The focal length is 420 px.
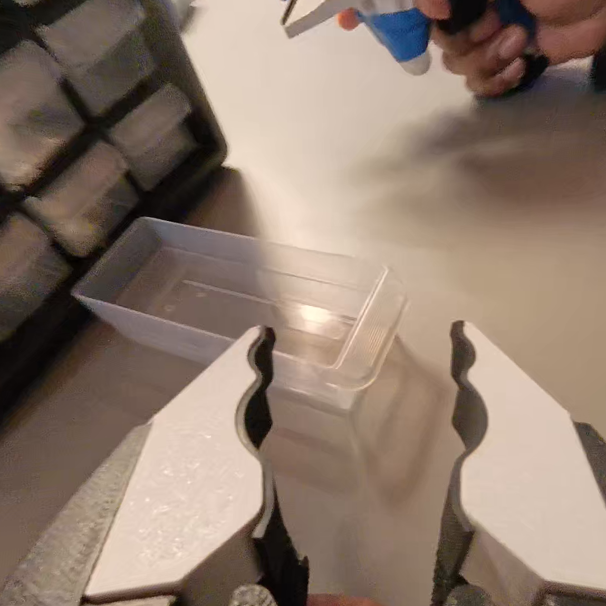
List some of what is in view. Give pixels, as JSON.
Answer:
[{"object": "clear plastic drawer", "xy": [205, 300]}]

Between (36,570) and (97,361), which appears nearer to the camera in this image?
(36,570)

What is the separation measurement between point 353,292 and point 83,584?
0.166 m

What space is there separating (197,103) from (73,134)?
78 millimetres

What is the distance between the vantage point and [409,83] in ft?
1.152

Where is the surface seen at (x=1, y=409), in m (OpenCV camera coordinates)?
(-0.152, 0.058, 0.236)

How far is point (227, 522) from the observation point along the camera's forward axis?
68mm

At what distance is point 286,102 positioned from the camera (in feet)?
1.240

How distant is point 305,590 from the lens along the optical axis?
5.49 inches

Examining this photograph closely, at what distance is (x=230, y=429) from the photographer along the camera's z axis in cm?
9.0

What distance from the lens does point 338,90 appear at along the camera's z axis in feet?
1.216

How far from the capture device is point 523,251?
21.5cm

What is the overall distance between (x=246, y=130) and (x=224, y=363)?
0.951 ft

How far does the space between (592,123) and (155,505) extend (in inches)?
12.57

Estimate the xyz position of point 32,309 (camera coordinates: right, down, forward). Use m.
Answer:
(-0.140, 0.008, 0.251)

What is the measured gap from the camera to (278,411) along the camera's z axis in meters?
0.194
